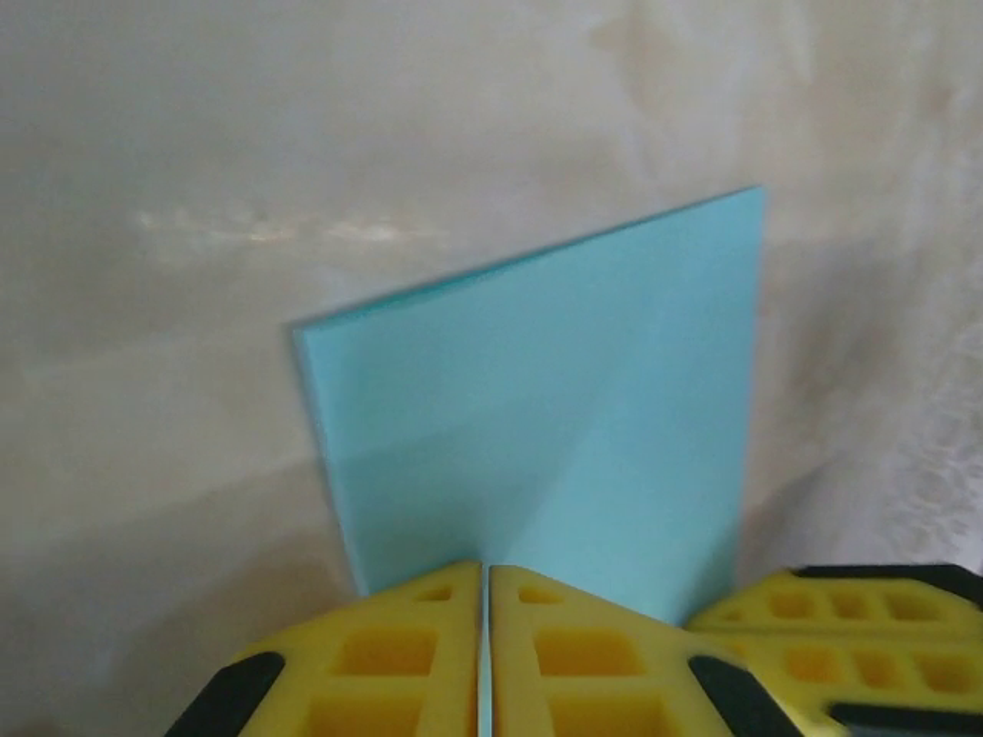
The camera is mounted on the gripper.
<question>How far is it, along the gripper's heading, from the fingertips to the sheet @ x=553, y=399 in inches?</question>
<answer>0.6</answer>
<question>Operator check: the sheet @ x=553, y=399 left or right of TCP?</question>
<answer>right</answer>
